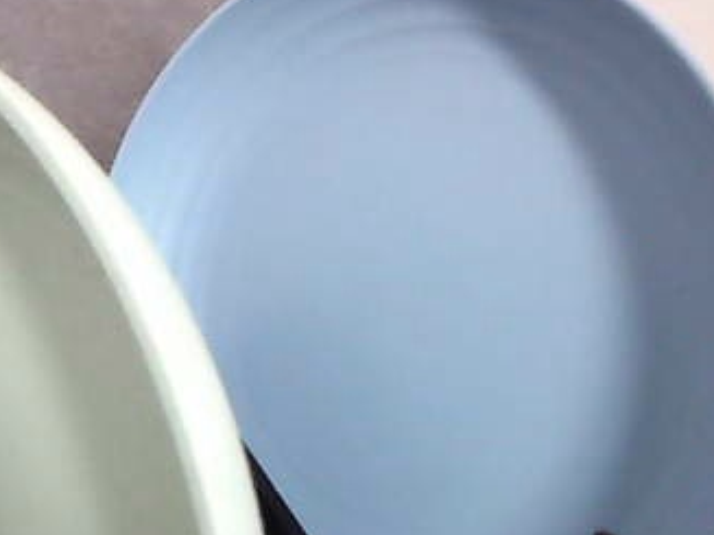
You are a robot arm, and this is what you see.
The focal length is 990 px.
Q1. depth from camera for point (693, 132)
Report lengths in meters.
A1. Around 0.222 m.

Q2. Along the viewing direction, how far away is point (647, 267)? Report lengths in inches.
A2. Around 9.4 in.

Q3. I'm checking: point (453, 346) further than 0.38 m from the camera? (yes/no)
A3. No.

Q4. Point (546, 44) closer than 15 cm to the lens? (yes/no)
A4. No.

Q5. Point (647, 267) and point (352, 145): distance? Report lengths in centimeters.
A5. Around 8.8 cm.

